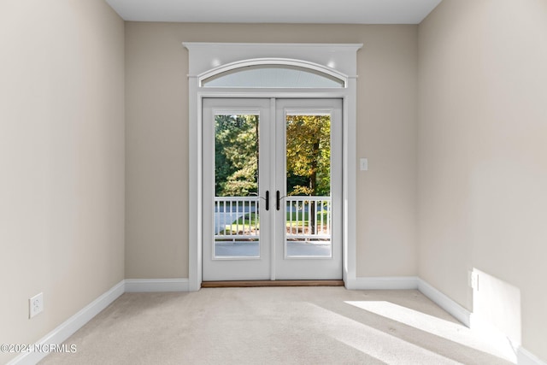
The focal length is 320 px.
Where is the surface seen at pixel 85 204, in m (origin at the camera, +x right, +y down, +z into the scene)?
(-1.53, 0.18, 2.55)

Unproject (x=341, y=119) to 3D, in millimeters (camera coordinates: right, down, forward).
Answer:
(746, -694, 3463)

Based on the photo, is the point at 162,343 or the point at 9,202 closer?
the point at 9,202

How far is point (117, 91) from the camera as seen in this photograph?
3.10 meters

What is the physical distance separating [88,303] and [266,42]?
294 centimetres

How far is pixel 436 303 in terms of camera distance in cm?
295

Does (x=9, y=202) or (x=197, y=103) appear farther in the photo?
(x=197, y=103)

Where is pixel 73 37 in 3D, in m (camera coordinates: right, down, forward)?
(-1.52, -1.11, 2.41)

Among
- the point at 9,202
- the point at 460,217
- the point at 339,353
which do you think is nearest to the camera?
the point at 9,202

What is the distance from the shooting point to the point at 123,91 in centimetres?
322

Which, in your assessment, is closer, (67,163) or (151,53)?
(67,163)

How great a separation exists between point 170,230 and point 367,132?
230 cm

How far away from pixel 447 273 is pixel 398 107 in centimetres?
170

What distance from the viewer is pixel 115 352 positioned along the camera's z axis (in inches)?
83.2

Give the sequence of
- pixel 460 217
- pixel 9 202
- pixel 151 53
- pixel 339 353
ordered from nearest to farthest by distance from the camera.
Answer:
pixel 9 202 < pixel 339 353 < pixel 460 217 < pixel 151 53

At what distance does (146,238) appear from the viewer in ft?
10.7

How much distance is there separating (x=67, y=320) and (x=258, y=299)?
1.55m

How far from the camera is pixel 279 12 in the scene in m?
3.06

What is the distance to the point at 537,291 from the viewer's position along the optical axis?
1861mm

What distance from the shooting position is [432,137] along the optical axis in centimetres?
306

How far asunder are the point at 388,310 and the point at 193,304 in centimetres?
176

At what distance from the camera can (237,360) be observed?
2.03 m

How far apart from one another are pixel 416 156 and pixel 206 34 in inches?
100
